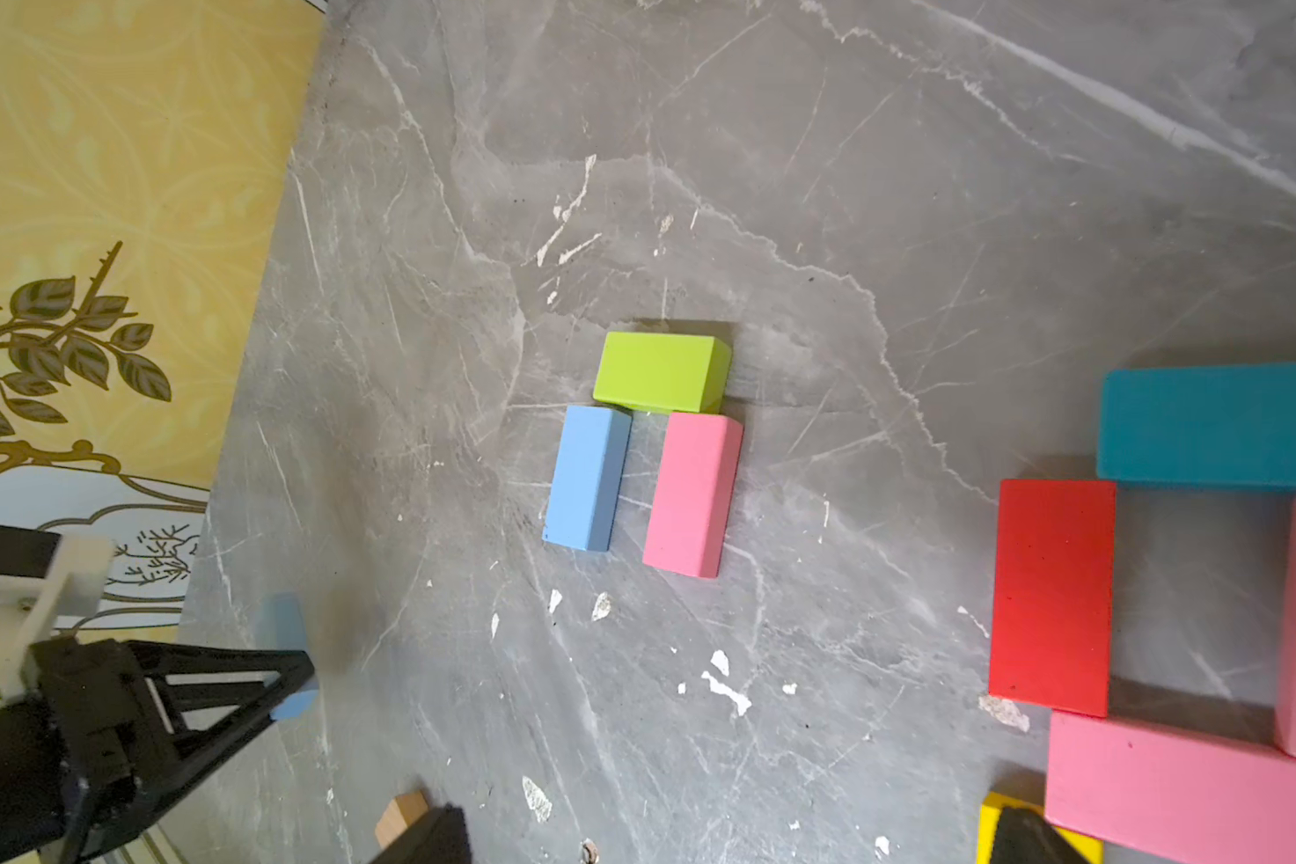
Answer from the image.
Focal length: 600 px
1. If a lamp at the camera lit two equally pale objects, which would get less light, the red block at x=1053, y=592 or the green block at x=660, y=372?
the green block
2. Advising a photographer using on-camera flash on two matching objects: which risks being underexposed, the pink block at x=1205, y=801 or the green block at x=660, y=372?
the green block
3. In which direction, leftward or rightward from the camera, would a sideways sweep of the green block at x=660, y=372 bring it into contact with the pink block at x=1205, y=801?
rightward
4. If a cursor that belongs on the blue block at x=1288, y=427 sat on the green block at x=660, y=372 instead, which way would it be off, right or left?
left
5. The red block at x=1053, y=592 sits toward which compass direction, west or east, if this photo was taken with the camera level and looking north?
east
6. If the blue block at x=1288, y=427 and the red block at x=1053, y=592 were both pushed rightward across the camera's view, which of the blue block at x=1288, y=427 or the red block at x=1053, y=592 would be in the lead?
the blue block
